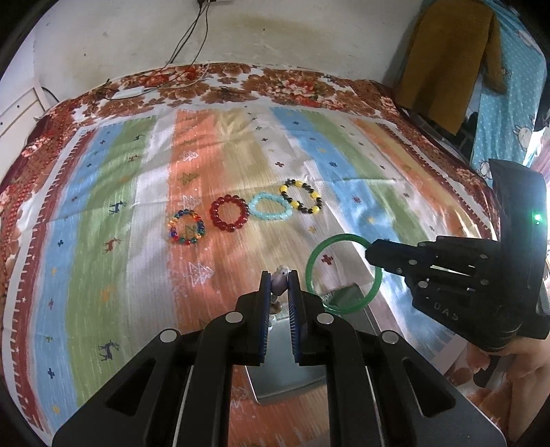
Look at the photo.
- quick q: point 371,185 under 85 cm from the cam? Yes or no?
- Yes.
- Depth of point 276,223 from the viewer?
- 35 cm.
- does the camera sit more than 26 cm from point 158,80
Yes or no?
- Yes.
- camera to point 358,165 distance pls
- 52 cm.
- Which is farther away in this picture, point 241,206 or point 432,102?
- Point 432,102.
